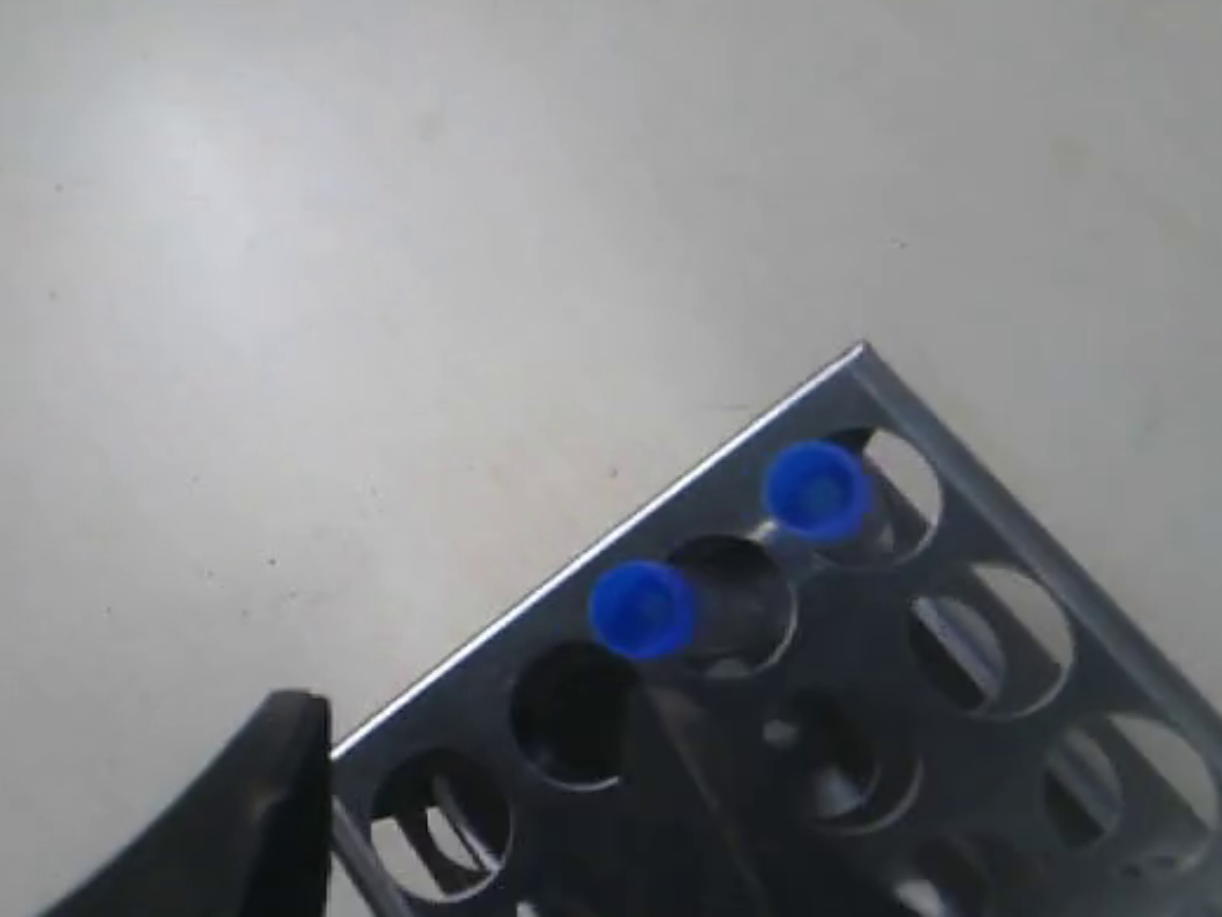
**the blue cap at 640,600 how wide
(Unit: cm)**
1.2

